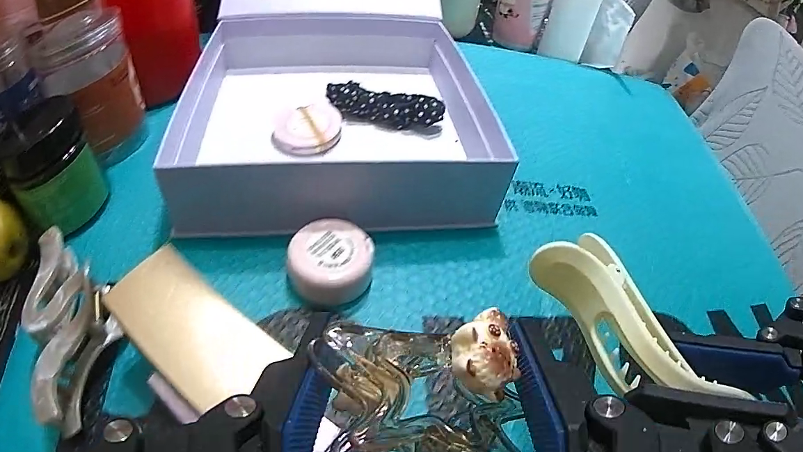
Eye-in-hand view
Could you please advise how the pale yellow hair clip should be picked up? Grip it gently from the sides.
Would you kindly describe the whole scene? A gripper is holding a clear hair claw with a small animal-face decoration above a cluttered tabletop. An open pale box holds a dark dotted band and a round pink item, with a small round container in front of it. Other hair clips, a gold rectangular item and various jars and bottles are arranged around the sides.
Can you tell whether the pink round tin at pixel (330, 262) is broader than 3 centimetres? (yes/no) Yes
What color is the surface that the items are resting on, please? Teal blue.
